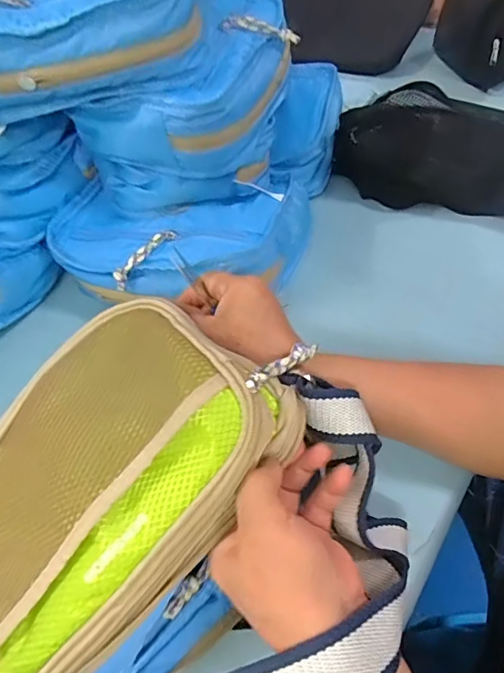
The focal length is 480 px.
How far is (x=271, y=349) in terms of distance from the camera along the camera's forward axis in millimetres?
308

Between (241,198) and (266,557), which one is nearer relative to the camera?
(266,557)

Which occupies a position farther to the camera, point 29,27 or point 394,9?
point 394,9

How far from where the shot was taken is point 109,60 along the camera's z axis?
39.8cm

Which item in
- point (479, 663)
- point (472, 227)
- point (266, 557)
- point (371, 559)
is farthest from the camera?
point (472, 227)

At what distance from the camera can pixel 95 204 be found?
0.516m

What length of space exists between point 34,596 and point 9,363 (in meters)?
0.316

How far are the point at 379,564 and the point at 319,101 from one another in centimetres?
48.4

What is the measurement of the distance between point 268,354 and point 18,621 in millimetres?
185

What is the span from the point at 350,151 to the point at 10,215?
0.331 meters

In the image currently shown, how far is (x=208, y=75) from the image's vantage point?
1.419 feet

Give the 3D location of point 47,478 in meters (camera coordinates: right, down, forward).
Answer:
(-0.108, 0.080, 0.289)

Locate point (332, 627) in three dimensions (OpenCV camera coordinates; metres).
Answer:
(0.038, 0.128, 0.205)

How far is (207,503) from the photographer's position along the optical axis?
24.6 cm

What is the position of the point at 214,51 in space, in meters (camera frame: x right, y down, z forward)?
(-0.025, -0.245, 0.440)

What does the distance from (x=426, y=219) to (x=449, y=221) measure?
0.079 ft

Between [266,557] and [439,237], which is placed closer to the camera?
[266,557]

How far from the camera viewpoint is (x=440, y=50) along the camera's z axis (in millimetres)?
639

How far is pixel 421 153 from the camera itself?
48.4cm

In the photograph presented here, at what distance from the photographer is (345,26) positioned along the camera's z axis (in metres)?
0.813

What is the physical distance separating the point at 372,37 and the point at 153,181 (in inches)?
22.19

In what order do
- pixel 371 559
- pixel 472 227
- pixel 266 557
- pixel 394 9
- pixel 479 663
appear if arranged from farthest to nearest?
pixel 394 9 > pixel 472 227 > pixel 479 663 > pixel 371 559 > pixel 266 557

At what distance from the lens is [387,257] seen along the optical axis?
18.94 inches
